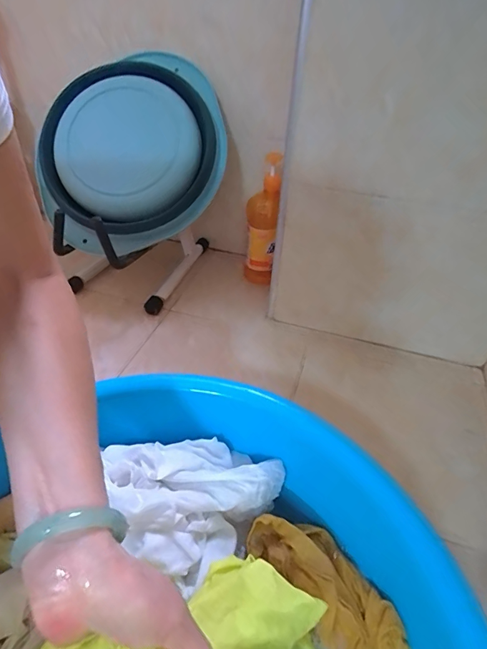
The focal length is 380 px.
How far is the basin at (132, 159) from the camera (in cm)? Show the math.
Edge pixels: (121, 60), (120, 268)
True span ≈ 39.5 cm
Apparent span = sqrt((121 - 120)^2 + (268 - 60)^2) = 208 px
Distance from the camera = focal length * true span / apparent span = 380 * 39.5 / 208 = 72.2 cm
